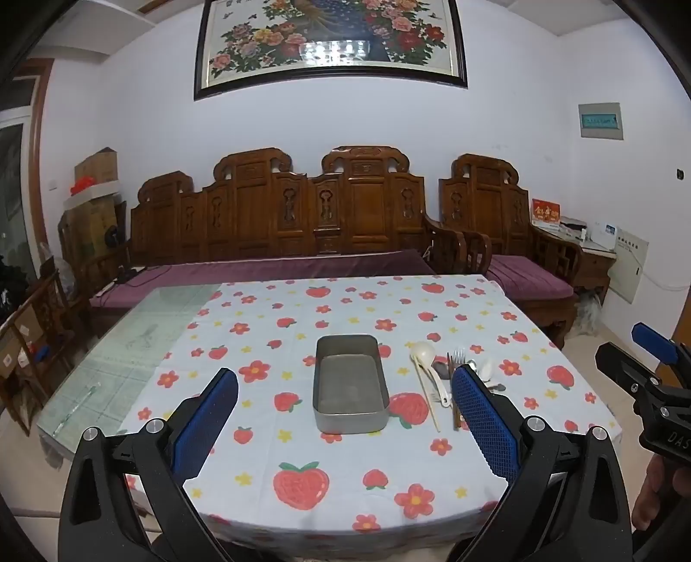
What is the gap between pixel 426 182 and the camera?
150.8cm

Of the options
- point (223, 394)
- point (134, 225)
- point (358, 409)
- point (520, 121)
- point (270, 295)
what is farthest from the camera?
point (134, 225)

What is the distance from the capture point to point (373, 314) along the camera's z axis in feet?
2.400

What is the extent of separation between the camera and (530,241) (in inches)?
58.13

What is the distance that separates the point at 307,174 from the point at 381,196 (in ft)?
1.529

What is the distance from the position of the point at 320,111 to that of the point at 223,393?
5.523ft

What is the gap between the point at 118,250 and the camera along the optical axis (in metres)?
1.358

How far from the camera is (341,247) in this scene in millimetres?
1550

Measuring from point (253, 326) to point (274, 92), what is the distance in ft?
4.827

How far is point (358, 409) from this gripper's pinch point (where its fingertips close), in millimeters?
351

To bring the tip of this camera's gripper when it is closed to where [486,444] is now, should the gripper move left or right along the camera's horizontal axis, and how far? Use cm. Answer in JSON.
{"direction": "right", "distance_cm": 5.1}

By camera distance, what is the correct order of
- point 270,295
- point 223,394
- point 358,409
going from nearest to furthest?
point 223,394 → point 358,409 → point 270,295

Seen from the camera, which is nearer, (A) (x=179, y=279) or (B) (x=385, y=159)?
(A) (x=179, y=279)

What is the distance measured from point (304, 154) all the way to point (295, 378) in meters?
1.381

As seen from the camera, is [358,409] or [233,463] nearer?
[233,463]

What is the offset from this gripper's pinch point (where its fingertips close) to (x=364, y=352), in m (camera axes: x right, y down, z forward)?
(0.043, 0.091, 0.437)

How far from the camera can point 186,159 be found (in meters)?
1.407

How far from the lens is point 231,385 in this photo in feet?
0.342

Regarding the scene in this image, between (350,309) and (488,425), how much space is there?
2.235ft

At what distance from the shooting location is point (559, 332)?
3.747ft

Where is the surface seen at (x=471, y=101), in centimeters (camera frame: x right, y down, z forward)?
(83.0, -126.5, 125.6)

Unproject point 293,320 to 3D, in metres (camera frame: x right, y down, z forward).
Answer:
(-0.140, 0.072, 0.706)

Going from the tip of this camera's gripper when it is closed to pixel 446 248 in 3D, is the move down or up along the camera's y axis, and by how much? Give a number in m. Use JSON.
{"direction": "up", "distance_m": 0.248}

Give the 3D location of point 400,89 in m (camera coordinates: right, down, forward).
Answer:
(0.340, -1.260, 1.257)

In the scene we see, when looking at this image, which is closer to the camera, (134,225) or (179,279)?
(179,279)

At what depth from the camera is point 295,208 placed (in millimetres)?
1510

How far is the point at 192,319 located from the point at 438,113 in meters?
1.718
